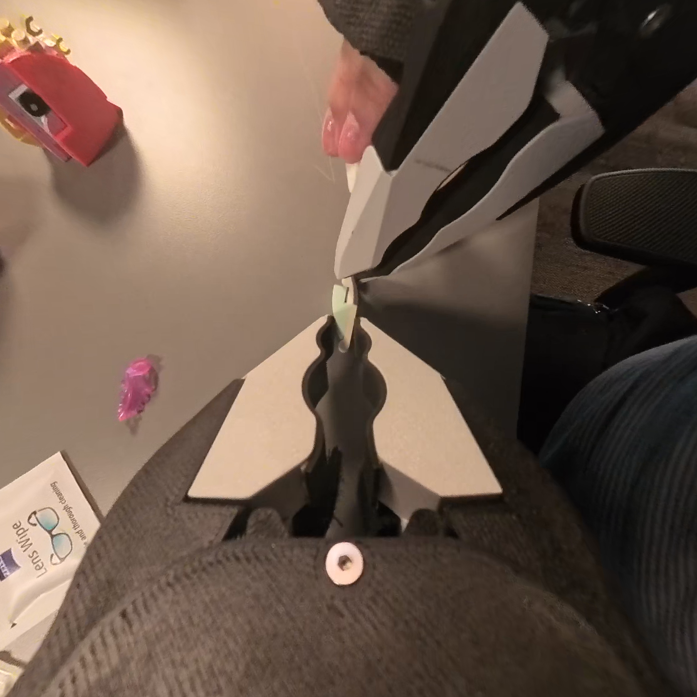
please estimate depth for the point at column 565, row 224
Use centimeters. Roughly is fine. Estimated at 94 cm.
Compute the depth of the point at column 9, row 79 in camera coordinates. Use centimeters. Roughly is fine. Roughly 12 cm.
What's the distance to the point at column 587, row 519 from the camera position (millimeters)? Roughly 176 mm from the viewpoint.
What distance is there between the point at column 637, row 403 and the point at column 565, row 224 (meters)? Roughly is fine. I'd say 0.98 m.
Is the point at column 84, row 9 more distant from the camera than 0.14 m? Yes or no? Yes.
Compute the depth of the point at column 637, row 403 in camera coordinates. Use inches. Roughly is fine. Its depth is about 8 in.
